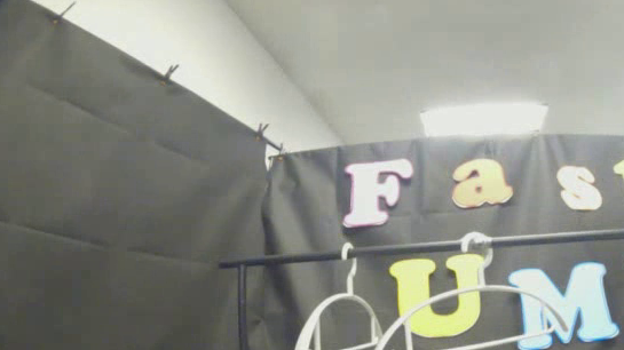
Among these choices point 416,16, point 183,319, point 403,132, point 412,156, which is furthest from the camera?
point 403,132

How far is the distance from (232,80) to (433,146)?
3.977ft

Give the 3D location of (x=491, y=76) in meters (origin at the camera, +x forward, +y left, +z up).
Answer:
(2.530, -1.290, 0.948)

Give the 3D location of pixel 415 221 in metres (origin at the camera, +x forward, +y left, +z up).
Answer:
(1.353, -0.394, -0.199)

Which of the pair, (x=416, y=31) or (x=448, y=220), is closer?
(x=448, y=220)

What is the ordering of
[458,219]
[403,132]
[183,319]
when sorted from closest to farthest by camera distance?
[183,319] < [458,219] < [403,132]

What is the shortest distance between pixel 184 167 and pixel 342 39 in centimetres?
169.6

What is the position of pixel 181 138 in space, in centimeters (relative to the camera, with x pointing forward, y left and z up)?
(135.3, 50.7, 18.0)

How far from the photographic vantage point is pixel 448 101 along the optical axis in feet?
9.684

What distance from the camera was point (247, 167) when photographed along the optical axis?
1.645 meters

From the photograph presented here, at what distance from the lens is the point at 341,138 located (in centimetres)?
376.3

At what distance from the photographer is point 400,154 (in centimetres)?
155.1

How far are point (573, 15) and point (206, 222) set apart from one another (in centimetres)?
241.4

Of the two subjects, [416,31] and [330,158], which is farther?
[416,31]

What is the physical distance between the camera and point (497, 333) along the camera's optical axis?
3.105ft

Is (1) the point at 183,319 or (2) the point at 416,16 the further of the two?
(2) the point at 416,16

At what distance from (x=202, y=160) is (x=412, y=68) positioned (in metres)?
1.909

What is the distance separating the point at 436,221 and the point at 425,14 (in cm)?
166.7

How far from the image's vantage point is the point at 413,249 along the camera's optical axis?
0.577 metres

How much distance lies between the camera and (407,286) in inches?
47.95

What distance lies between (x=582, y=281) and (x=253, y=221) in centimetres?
130.2

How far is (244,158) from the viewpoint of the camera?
1647 millimetres

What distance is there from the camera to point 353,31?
2418 millimetres
